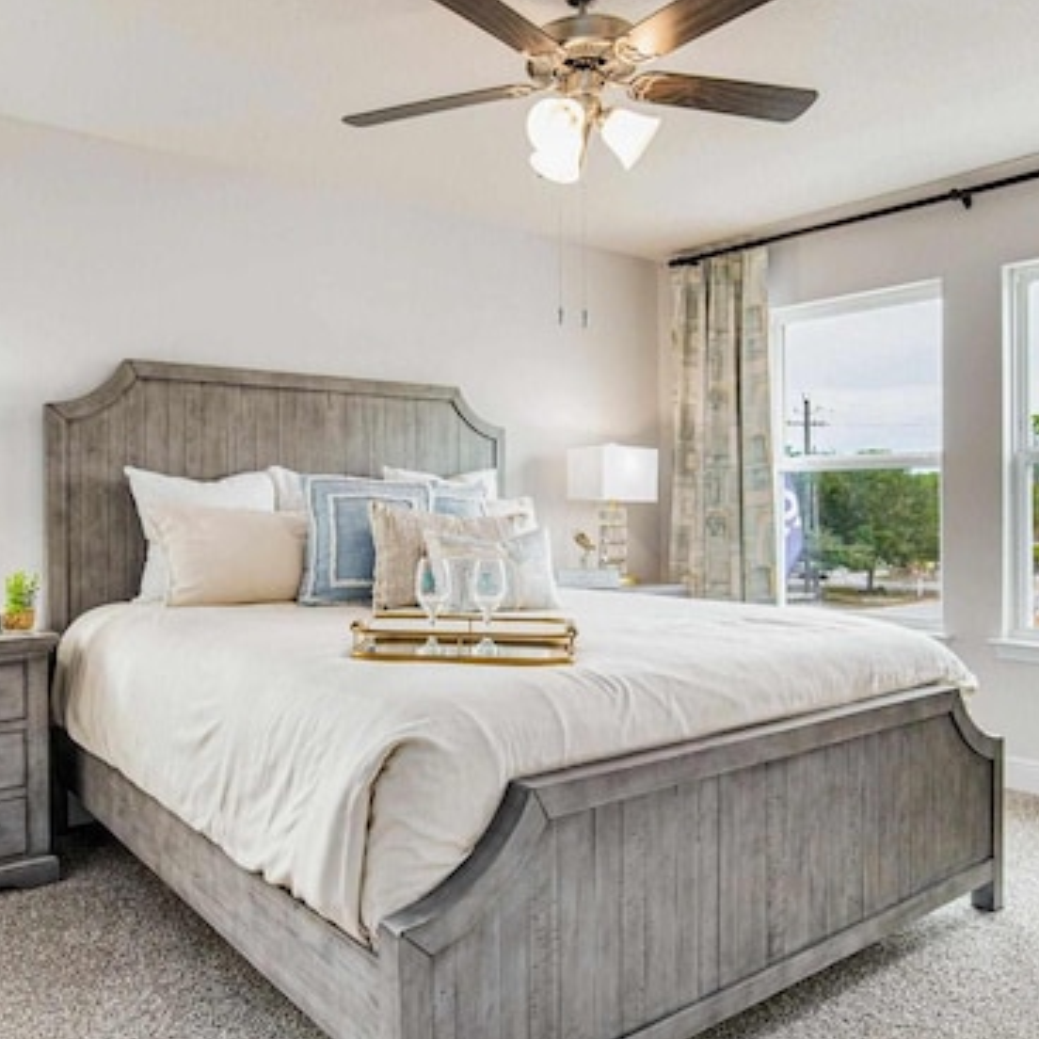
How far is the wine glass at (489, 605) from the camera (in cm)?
217.2
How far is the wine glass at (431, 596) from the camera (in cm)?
224.0
